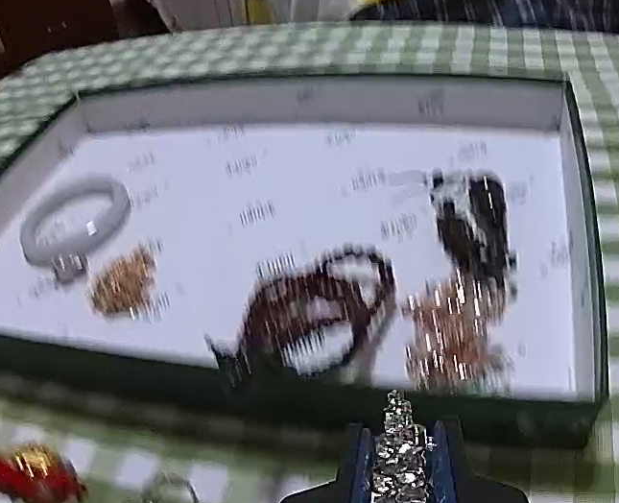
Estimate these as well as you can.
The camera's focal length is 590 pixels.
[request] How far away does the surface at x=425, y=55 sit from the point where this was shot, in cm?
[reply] Approx. 45.5 cm
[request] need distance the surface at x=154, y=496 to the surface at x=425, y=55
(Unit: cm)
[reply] Approx. 38.9 cm
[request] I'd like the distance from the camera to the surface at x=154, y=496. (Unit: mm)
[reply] Approx. 191 mm
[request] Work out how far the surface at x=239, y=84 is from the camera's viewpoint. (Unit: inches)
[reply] Approx. 14.1 in
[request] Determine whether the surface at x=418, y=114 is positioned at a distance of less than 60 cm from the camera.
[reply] Yes
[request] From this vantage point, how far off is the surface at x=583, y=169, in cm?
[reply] Approx. 23.2 cm
